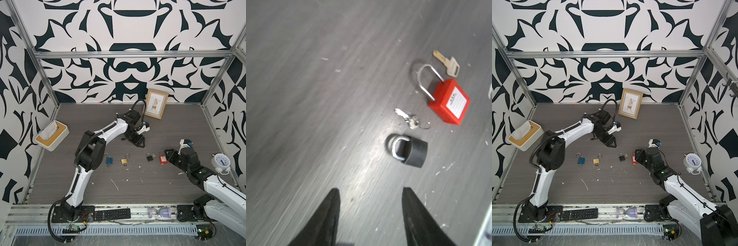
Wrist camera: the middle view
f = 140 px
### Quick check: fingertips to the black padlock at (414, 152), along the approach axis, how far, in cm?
approx. 6.7 centimetres

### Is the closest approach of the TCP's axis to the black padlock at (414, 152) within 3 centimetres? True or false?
false

